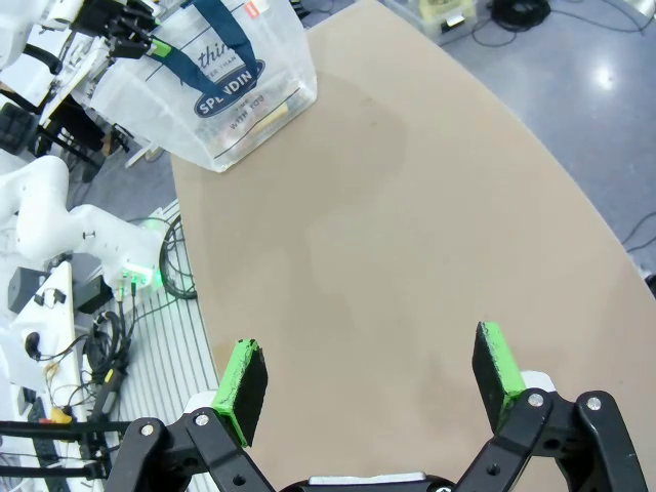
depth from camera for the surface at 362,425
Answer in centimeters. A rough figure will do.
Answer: The distance from the camera to the surface at 362,425 is 42 cm.
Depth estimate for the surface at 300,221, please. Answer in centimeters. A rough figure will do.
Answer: The surface at 300,221 has a depth from the camera of 57 cm.
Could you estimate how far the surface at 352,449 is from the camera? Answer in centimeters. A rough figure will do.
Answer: Measured from the camera, the surface at 352,449 is 41 cm away.
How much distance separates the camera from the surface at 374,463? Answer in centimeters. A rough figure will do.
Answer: The surface at 374,463 has a depth from the camera of 39 cm.
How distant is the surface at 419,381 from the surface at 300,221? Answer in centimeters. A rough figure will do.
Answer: The straight-line distance between the surface at 300,221 and the surface at 419,381 is 29 cm.
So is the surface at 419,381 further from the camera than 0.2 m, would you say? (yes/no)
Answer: Yes
